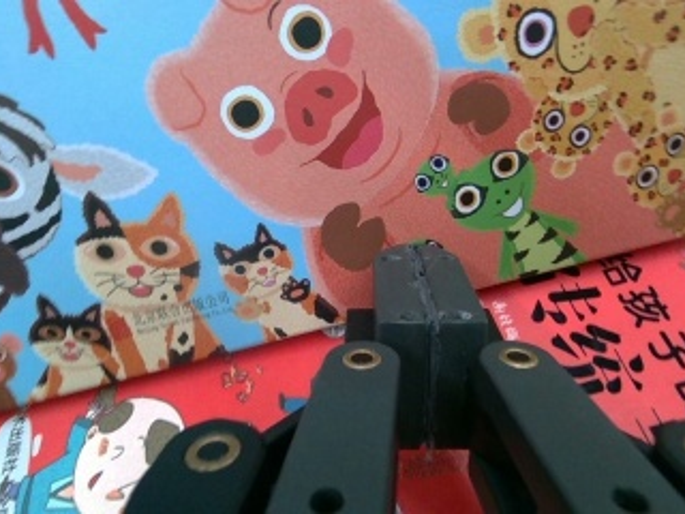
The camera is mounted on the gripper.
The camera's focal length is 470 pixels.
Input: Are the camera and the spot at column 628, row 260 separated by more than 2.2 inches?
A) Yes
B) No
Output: A
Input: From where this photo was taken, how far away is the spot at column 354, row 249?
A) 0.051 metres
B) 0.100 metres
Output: B
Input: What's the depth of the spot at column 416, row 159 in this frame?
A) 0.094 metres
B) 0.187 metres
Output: A
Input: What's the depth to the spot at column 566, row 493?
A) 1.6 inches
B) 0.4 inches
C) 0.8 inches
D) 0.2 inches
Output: A
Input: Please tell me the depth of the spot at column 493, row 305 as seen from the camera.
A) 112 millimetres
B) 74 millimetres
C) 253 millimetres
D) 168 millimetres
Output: A
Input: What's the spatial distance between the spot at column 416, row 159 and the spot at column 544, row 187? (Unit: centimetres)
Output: 3.1 centimetres
